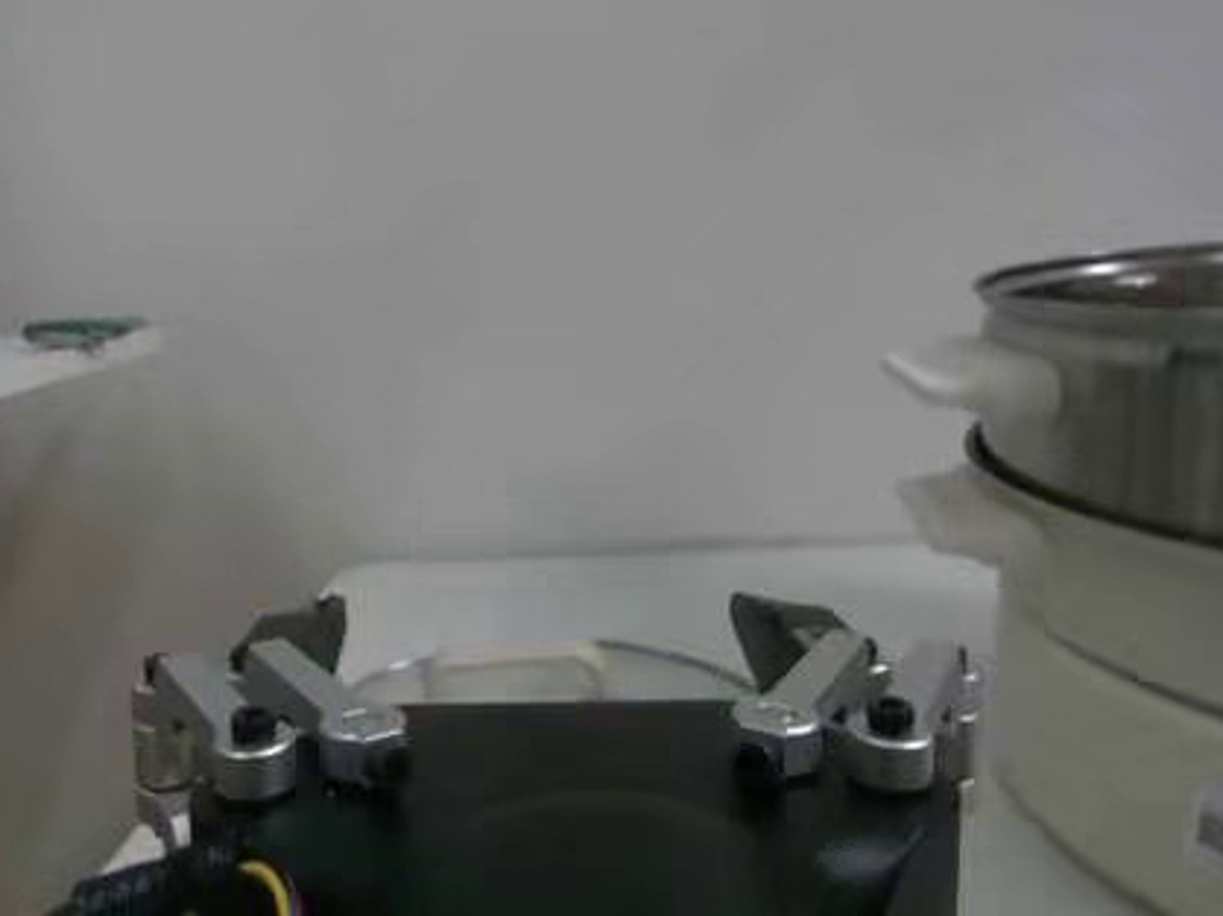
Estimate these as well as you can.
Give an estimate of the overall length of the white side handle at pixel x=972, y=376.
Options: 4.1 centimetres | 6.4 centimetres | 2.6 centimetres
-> 6.4 centimetres
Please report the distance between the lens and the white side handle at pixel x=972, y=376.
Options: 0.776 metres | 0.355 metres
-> 0.355 metres
